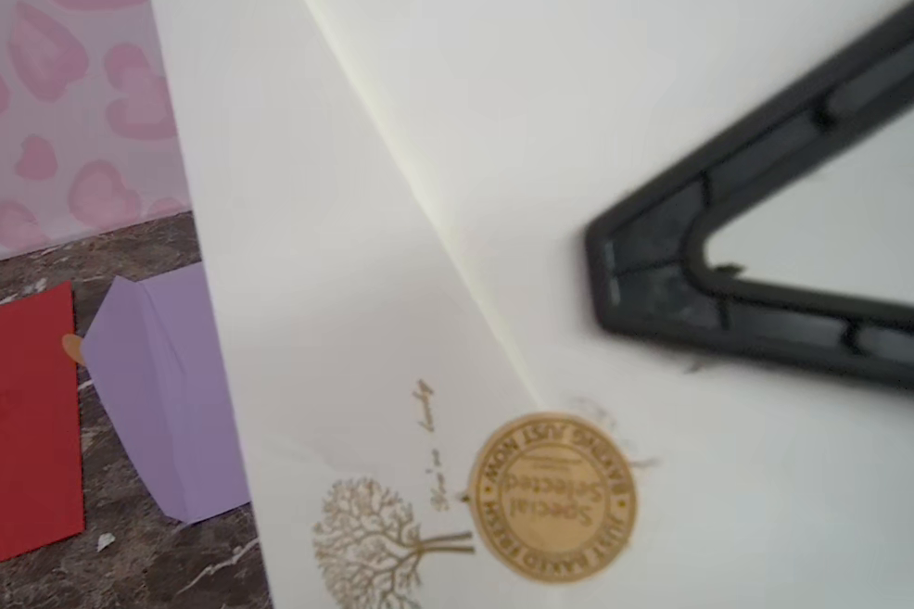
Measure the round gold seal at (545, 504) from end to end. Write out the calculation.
Actual span ≈ 2.4 cm
Edge pixels: (495, 555), (611, 439)
Apparent span = √((611 − 495)² + (555 − 439)²) = 164 px
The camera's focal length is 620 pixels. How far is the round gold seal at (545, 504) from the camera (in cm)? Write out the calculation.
Depth = focal length × actual span / apparent span = 620 × 2.4 / 164 = 9.1 cm
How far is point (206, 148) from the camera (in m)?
0.10
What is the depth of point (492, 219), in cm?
9.4
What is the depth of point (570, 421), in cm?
9.3
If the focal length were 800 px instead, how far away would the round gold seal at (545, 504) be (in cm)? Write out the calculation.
Depth = focal length × actual span / apparent span = 800 × 2.4 / 164 = 11.7 cm
